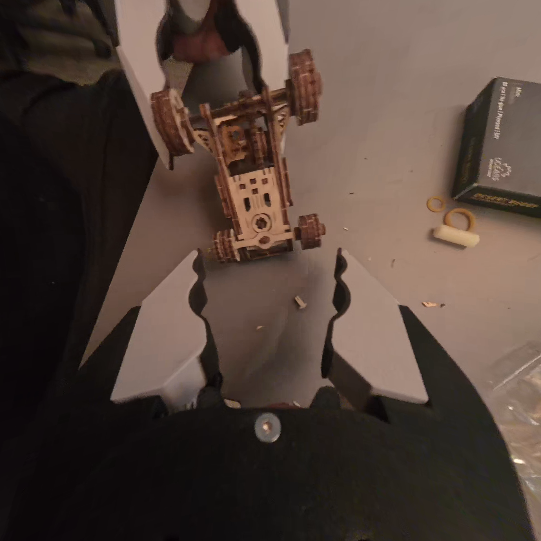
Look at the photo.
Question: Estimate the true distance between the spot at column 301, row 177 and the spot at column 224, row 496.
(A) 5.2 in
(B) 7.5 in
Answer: B

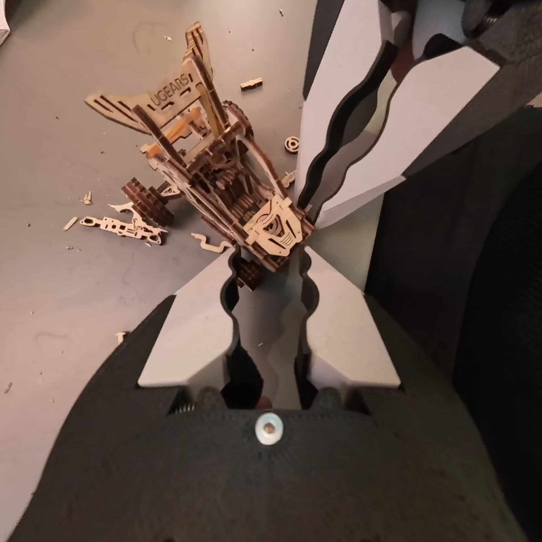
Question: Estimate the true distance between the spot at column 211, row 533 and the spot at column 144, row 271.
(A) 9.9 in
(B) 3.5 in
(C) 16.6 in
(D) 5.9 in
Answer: D

